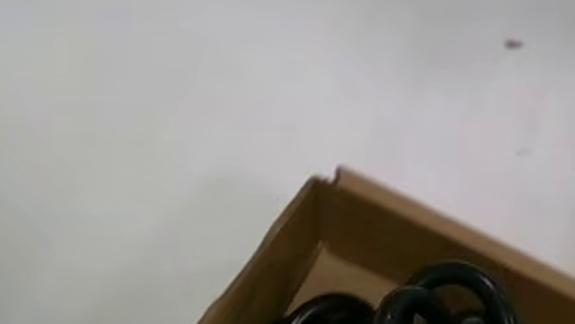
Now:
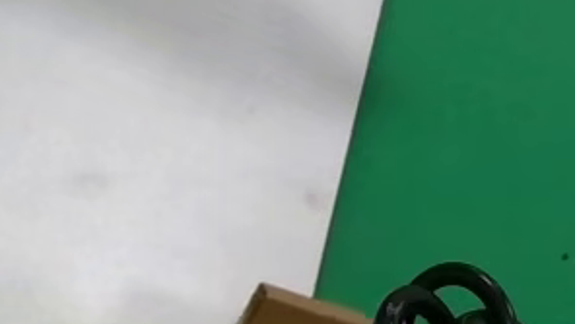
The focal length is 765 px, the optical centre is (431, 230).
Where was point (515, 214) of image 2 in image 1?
out of view
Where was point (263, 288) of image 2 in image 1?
out of view
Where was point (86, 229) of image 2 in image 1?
out of view
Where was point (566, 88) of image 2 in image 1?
out of view
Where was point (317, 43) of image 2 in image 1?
out of view
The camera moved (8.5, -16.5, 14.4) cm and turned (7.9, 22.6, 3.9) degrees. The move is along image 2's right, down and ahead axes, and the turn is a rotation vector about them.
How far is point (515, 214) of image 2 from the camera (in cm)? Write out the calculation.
In image 1: out of view, so can't triangulate
Depth by eye ~ 44.9 cm
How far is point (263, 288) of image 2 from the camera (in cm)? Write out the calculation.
In image 1: out of view, so can't triangulate
Depth by eye ~ 28.5 cm
